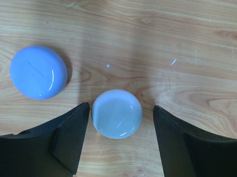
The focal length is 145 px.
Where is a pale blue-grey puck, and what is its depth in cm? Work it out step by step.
Location: (116, 114)
Endpoints: (91, 114), (142, 114)
Size in the image = 142 - 91 = 51 px
Actual size ≈ 4.8 cm
Depth = focal length * actual size / size in the image = 145 * 4.8 / 51 = 13.6 cm
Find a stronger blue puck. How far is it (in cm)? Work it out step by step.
Location: (39, 72)
Endpoints: (9, 72), (67, 72)
Size in the image = 67 - 9 = 58 px
Actual size ≈ 4.9 cm
Depth = focal length * actual size / size in the image = 145 * 4.9 / 58 = 12.2 cm
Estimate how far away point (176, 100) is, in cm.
15.1
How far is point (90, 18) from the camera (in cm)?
13.4
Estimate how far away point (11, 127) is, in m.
0.158
